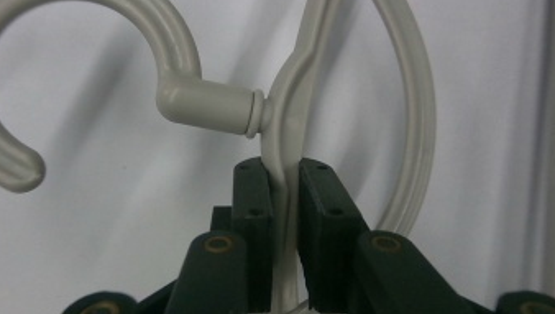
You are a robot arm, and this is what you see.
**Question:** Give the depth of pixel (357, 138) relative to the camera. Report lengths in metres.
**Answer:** It's 0.133 m away.

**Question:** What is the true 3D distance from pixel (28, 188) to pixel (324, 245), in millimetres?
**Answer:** roughly 73 mm

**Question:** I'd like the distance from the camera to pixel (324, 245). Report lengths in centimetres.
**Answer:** Roughly 7.6 cm from the viewpoint.

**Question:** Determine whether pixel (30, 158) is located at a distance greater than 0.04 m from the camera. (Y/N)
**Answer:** Y

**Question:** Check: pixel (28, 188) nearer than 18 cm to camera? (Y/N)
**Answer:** Y

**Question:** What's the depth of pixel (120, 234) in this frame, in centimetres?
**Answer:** Around 12.2 cm.

